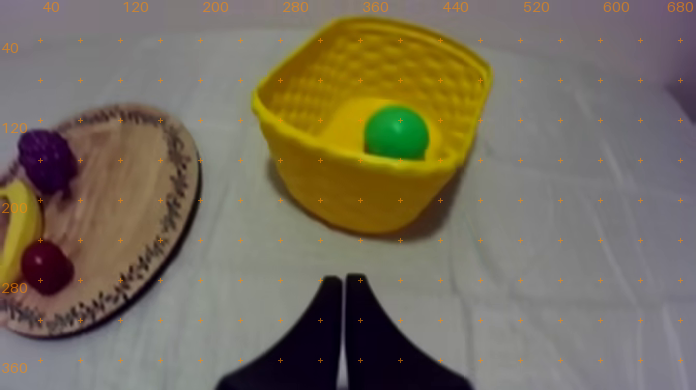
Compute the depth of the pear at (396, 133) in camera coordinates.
roughly 36.4 cm
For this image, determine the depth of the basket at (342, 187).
roughly 31.0 cm
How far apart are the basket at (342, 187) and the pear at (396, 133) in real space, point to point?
roughly 8.7 cm
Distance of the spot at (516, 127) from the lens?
roughly 48.7 cm
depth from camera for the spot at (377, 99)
roughly 47.6 cm
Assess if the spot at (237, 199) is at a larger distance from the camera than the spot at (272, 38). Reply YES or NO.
NO
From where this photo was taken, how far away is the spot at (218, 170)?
roughly 40.2 cm
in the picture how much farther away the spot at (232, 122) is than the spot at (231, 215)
roughly 8.1 cm
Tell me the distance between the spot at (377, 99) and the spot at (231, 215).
roughly 22.4 cm
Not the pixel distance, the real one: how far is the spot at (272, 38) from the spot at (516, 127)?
roughly 37.5 cm
